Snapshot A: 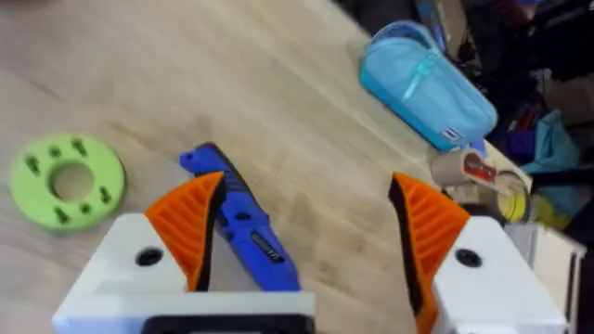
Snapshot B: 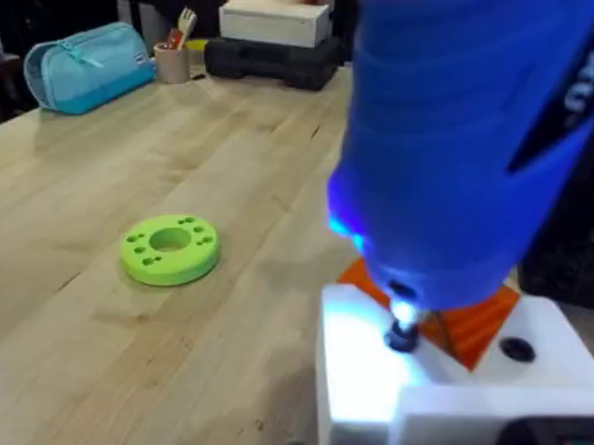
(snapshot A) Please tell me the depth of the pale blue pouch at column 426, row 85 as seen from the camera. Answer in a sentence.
By my estimate, the pale blue pouch at column 426, row 85 is 478 mm from the camera.

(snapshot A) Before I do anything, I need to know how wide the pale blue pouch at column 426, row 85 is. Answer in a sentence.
The span of the pale blue pouch at column 426, row 85 from edge to edge is 107 mm.

